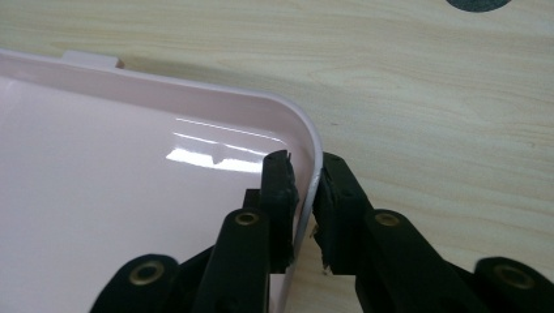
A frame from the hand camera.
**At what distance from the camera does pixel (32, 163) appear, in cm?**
19.3 centimeters

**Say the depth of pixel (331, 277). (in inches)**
7.1 inches

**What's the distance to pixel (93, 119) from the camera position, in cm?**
18.4 centimeters

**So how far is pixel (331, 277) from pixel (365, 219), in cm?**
12.5 centimeters

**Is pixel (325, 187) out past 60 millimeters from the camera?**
yes

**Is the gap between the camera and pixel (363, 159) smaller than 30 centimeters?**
yes

